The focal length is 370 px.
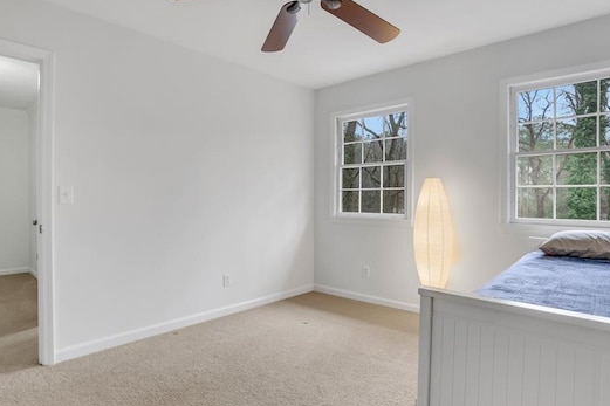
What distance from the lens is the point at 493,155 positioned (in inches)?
123

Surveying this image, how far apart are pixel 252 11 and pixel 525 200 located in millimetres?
2641

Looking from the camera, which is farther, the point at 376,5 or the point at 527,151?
the point at 527,151

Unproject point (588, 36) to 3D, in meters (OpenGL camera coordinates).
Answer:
(2.12, 1.24, -2.68)

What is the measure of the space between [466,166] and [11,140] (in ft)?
20.1

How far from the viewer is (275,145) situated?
4.06m

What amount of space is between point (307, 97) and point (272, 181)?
1.18m

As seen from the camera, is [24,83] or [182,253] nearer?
[182,253]

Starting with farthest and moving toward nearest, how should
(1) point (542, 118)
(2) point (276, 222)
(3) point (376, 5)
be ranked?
(2) point (276, 222)
(1) point (542, 118)
(3) point (376, 5)

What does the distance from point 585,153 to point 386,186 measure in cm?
174

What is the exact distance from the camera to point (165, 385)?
224cm

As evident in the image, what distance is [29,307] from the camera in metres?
3.82

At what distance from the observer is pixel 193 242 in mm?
3348

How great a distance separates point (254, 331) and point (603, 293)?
2441 millimetres

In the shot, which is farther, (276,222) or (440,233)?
(276,222)

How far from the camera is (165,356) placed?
8.72 feet

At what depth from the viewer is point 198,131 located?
336 centimetres

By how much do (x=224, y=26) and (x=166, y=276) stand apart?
2093 millimetres

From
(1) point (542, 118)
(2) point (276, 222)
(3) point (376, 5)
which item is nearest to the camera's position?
(3) point (376, 5)

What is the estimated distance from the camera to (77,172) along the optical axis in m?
2.68

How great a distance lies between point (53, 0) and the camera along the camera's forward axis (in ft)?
8.26

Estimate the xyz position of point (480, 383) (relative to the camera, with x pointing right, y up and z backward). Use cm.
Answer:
(56, -58, -117)

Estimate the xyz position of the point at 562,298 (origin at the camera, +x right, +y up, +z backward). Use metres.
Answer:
(1.01, -0.38, -1.42)
